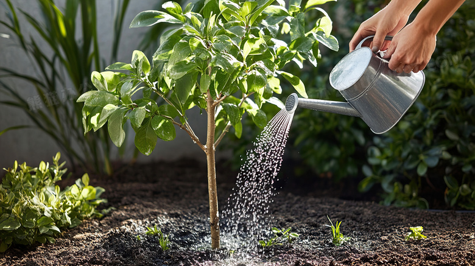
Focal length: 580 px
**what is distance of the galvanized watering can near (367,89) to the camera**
~50.0 inches

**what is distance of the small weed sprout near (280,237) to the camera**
~62.3 inches

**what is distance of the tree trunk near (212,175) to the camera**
~58.2 inches

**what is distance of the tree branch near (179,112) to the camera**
~55.5 inches

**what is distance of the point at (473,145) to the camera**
~70.5 inches

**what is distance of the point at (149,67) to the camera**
~53.5 inches

